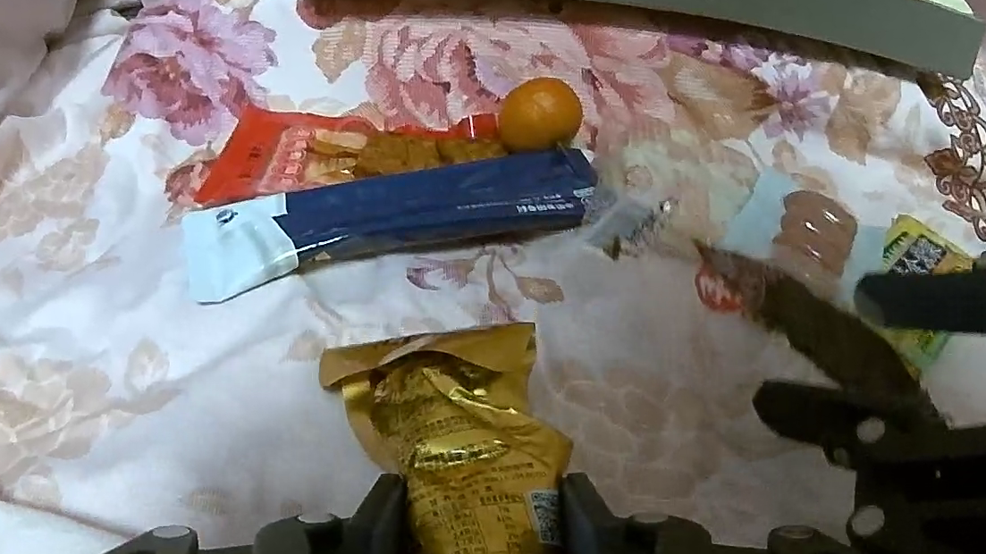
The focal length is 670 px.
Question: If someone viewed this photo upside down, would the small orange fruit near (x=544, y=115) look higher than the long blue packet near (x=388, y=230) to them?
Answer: no

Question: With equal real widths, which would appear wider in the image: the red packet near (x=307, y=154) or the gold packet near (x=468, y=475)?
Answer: the gold packet

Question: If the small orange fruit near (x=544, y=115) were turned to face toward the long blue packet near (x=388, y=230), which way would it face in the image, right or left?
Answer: left

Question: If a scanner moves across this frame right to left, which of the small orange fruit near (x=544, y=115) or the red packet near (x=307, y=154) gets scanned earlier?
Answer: the small orange fruit

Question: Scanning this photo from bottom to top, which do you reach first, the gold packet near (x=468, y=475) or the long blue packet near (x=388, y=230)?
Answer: the gold packet

